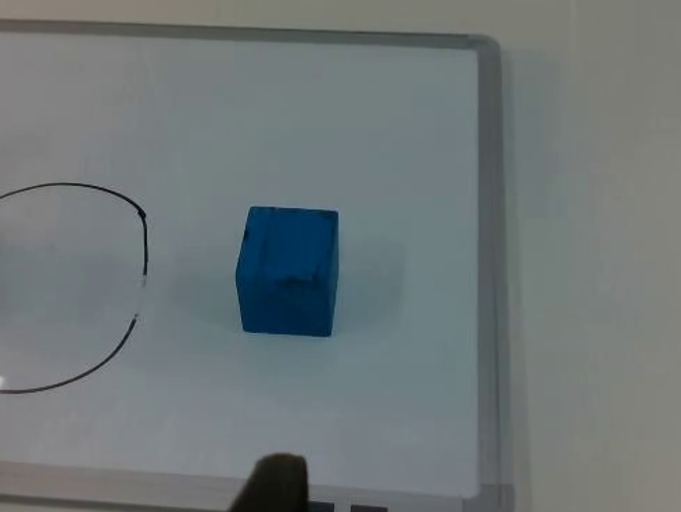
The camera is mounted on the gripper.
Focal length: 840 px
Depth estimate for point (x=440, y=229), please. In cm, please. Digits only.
50.2
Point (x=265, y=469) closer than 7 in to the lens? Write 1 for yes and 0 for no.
1
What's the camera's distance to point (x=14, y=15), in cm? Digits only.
68.1
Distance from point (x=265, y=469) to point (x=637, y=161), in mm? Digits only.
482
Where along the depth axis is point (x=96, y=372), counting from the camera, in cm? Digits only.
44.7
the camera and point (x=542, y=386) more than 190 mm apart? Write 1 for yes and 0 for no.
1
